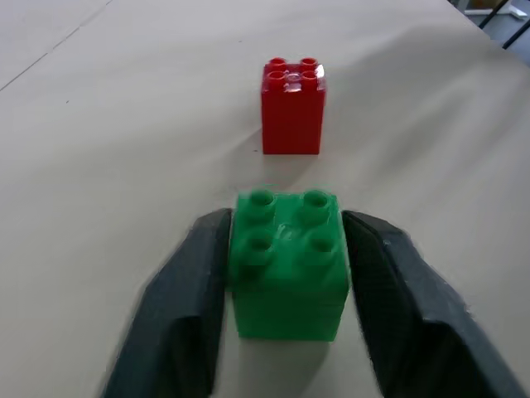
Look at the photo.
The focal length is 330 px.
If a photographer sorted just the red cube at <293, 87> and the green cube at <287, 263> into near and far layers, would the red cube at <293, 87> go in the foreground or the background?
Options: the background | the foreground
the background
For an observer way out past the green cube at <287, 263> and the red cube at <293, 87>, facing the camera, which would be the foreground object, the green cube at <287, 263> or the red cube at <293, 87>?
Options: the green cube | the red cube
the red cube
